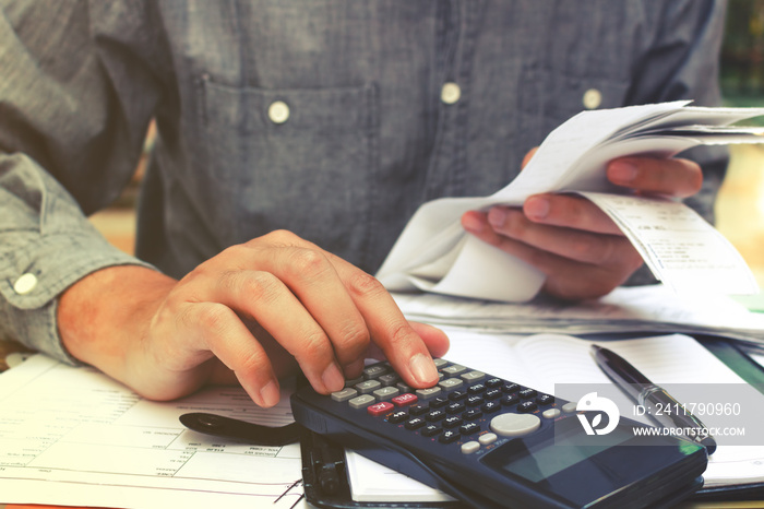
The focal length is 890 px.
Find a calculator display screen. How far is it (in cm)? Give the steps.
Location: (553, 454)
Edges: (493, 466), (633, 436)
Span in pixels = √((633 - 493)² + (466 - 436)²) = 143 px
Real span ≈ 5.8 cm
Depth = focal length · real span / span in pixels = 890 · 5.8 / 143 = 36.1 cm
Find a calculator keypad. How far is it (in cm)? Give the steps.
Location: (452, 405)
Edges: (332, 394), (557, 416)
Span in pixels = √((557 - 332)² + (416 - 394)²) = 226 px
Real span ≈ 10.1 cm
Depth = focal length · real span / span in pixels = 890 · 10.1 / 226 = 39.8 cm
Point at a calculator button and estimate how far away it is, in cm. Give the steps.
Location: (514, 424)
Edges: (490, 426), (540, 423)
Span in pixels = √((540 - 490)² + (426 - 423)²) = 50 px
Real span ≈ 2.1 cm
Depth = focal length · real span / span in pixels = 890 · 2.1 / 50 = 37.4 cm
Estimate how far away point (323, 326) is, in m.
0.41
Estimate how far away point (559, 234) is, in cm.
56.1
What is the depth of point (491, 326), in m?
0.55
